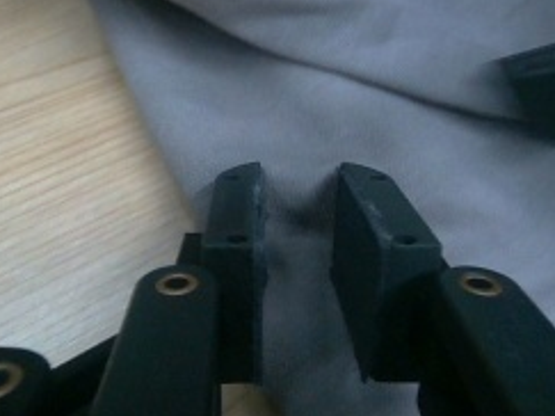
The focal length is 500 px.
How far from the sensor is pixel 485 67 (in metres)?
0.130

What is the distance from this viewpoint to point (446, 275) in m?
0.073

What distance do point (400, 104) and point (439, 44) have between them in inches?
1.00

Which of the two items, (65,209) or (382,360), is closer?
(382,360)

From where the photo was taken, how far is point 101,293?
106 millimetres

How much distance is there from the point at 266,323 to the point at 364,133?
0.050m

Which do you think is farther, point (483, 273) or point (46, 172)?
point (46, 172)

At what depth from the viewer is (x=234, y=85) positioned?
0.122m

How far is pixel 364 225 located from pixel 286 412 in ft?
0.112

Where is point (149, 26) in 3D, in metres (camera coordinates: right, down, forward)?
(-0.035, -0.049, 0.130)

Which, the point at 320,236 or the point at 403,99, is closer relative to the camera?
the point at 320,236

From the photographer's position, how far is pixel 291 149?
0.363ft

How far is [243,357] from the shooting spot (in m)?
0.078

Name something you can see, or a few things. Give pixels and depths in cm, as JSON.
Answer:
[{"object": "grey cloth", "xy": [457, 179], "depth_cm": 10.9}]

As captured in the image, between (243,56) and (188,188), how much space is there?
4.2 centimetres

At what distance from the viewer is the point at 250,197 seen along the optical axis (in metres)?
0.088

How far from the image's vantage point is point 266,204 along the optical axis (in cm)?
10.3

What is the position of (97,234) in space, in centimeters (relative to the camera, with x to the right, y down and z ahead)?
(-4.2, 0.6, 11.2)
